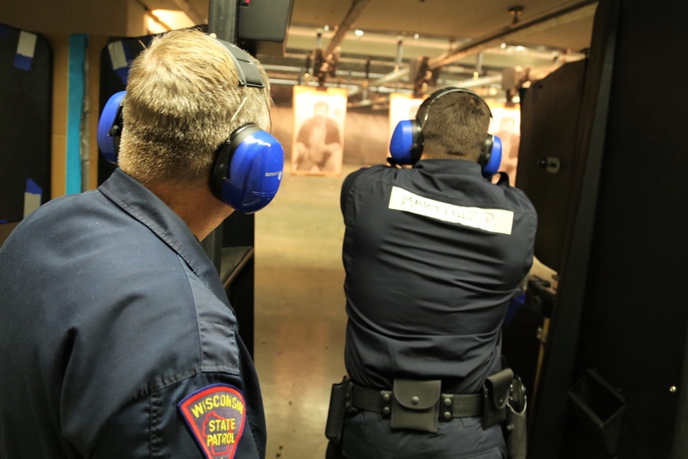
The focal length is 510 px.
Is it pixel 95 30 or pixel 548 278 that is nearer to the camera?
pixel 95 30

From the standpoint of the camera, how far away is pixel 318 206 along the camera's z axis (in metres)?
7.71

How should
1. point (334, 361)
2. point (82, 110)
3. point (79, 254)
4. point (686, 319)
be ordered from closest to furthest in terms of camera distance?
point (79, 254) → point (686, 319) → point (82, 110) → point (334, 361)

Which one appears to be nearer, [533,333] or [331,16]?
[533,333]

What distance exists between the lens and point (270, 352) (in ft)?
12.4

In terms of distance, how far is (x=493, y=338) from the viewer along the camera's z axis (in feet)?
5.35

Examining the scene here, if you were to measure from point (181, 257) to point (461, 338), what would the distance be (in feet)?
3.51

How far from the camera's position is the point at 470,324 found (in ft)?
5.08

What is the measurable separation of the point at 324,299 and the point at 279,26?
391cm

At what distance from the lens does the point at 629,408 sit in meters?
1.54

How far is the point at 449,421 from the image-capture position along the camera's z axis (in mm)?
1540

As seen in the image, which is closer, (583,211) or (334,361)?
(583,211)

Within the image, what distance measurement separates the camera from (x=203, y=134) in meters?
0.72

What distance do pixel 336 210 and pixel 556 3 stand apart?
190 inches

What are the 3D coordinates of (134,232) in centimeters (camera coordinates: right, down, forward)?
(-27, 0, 66)

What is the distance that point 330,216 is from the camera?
7.36m

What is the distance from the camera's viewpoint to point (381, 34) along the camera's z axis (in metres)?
5.05

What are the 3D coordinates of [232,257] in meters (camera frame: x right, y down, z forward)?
(-0.34, 0.09, 1.56)

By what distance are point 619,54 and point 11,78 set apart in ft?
7.05

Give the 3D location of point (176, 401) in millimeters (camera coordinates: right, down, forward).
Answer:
(-184, 189, 561)

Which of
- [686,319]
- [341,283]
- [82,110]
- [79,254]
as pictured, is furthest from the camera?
[341,283]

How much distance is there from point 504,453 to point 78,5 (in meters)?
2.93

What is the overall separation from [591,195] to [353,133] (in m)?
5.82
